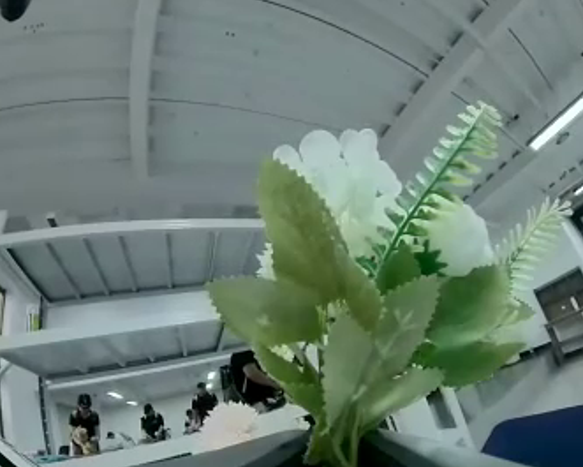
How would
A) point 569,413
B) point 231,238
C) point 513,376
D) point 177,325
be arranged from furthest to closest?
1. point 513,376
2. point 231,238
3. point 177,325
4. point 569,413

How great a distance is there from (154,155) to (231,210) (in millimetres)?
790

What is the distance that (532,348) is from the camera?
2882 mm

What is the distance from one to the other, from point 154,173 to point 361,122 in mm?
1715

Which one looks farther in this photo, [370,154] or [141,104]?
[141,104]

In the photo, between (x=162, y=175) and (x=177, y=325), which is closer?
(x=177, y=325)

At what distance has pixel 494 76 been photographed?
1872 millimetres

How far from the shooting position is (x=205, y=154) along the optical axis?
7.023 ft

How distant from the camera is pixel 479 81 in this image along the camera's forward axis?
1.921 metres

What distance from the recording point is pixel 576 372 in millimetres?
1886

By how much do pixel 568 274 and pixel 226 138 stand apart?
4.616 m

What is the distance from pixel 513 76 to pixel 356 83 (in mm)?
1316

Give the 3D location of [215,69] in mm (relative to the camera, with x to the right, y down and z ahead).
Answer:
(-498, -1050, 1656)

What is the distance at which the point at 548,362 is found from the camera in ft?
8.193

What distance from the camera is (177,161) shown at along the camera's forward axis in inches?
83.12

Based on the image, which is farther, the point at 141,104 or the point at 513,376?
the point at 513,376

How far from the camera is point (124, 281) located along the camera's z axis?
1400 mm

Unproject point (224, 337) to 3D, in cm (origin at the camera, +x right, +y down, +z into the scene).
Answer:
(-34.1, 49.4, 123.8)

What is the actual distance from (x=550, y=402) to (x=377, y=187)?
3785 mm

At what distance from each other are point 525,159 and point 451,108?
1527 mm

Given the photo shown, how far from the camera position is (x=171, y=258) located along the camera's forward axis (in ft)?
4.467

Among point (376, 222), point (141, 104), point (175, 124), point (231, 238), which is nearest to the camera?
point (376, 222)

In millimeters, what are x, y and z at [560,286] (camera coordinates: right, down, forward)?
(3939, 558, 2679)
